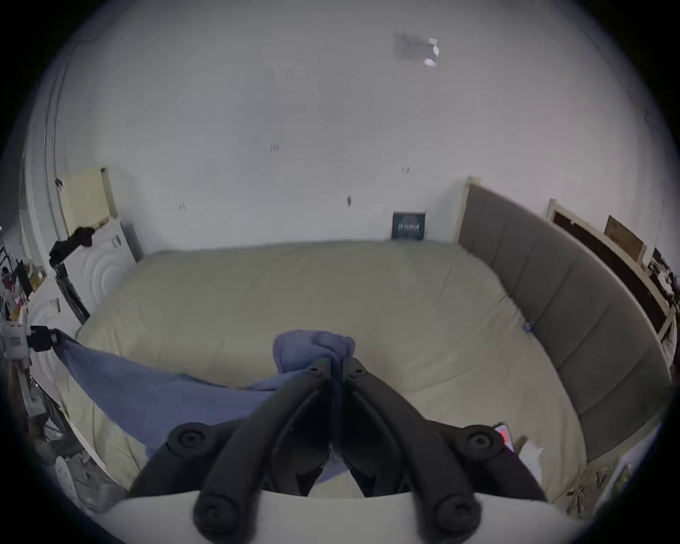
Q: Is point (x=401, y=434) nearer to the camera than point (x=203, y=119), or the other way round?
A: Point (x=401, y=434) is the nearer one.
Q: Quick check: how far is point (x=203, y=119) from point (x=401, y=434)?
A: Close to 28.9 in.
